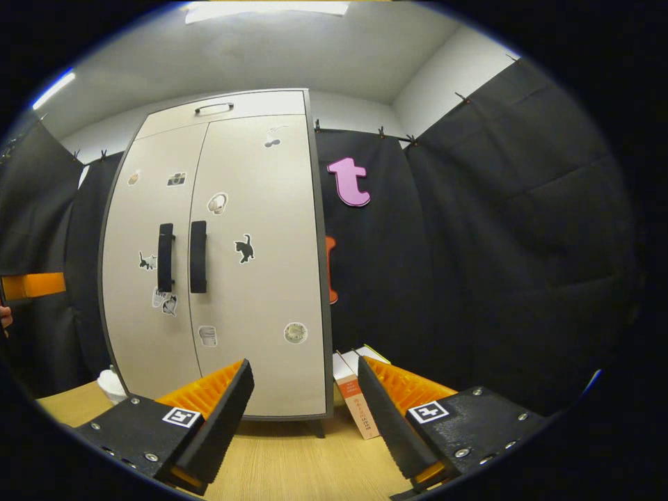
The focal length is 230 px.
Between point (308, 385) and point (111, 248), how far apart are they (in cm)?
55.0

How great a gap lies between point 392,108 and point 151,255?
2324mm

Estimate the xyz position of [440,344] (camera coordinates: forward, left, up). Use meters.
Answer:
(0.818, -0.483, -0.453)

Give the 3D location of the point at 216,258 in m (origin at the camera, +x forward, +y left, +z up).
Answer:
(0.355, 0.208, -0.016)

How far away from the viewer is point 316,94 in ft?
5.125

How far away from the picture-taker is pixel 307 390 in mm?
352

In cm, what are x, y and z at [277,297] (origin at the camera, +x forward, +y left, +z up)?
(37.1, 9.7, -9.4)

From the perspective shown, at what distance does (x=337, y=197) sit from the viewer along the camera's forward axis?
0.932m

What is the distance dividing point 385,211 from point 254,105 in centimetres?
71.0

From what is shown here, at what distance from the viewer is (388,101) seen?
1710 mm

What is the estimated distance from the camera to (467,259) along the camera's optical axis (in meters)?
0.754

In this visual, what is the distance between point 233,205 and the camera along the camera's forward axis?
1.244 feet

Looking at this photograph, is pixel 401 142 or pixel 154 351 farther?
pixel 401 142

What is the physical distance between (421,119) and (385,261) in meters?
1.419

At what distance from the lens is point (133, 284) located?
1.024 ft

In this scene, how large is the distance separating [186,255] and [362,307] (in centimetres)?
69.1

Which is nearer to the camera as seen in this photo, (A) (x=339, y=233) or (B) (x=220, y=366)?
(B) (x=220, y=366)

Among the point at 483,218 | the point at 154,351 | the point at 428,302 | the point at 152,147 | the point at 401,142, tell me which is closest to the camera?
the point at 154,351

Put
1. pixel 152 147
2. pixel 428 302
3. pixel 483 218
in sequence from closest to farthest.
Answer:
pixel 152 147 < pixel 483 218 < pixel 428 302

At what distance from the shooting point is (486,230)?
2.199 ft

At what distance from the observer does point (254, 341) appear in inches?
13.65

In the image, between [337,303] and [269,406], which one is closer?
[269,406]

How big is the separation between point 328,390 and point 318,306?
0.673ft
